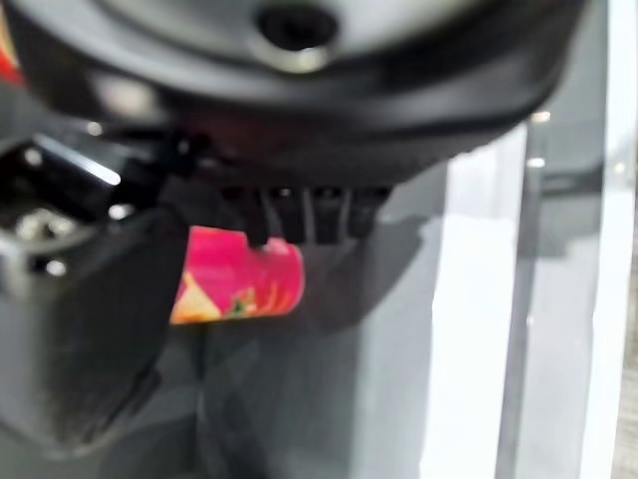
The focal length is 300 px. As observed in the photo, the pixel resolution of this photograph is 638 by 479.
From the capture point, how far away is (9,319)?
5.4 centimetres

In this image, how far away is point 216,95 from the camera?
4.7 cm

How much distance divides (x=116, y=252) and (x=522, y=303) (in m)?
0.179

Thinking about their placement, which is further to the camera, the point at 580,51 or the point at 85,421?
the point at 580,51

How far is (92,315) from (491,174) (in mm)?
180

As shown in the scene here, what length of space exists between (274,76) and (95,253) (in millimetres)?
47

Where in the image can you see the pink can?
[239,289]

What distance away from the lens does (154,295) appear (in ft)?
0.252

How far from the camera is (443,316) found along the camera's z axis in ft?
0.578

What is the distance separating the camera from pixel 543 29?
1.69 inches

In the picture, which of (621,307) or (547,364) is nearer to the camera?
(621,307)

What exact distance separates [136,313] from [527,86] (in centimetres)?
9.3

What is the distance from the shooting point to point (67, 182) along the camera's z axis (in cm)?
6.0

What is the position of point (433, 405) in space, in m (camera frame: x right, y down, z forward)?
(0.065, 0.092, 0.179)

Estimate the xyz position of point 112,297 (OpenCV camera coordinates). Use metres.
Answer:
(-0.046, 0.011, 0.065)

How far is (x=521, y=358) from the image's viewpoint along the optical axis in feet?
0.522

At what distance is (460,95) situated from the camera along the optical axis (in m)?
0.048

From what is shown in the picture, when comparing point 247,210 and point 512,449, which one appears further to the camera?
point 512,449
